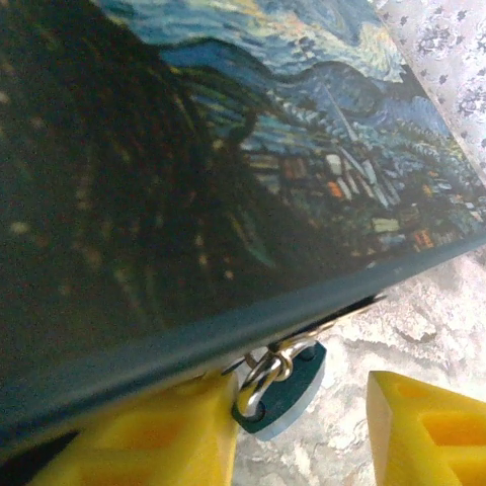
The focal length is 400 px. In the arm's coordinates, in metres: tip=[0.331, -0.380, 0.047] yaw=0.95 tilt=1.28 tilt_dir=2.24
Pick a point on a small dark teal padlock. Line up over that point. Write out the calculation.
Small dark teal padlock: at (290, 392)
Where the gripper would land: (302, 393)
Error right in the image ≈ -0.005 m
Error up in the image ≈ -0.001 m
Image right, in the arm's axes = (cos(yaw), sin(yaw)) = (cos(0.95), sin(0.95)) = (0.582, 0.813)
Image up, in the arm's axes = (-sin(yaw), cos(yaw)) = (-0.813, 0.582)
Move = error right * image right + error up * image up = -0.005 * (0.582, 0.813) + (-0.001) * (-0.813, 0.582) = (-0.002, -0.005) m
Target = tip + move = (0.331, -0.380) + (-0.002, -0.005) = (0.329, -0.385) m
Distance to move = sqrt((-0.002)^2 + (-0.005)^2) = 0.005 m
Already lined up (within 0.02 m)? 0.005 < 0.02, so yes
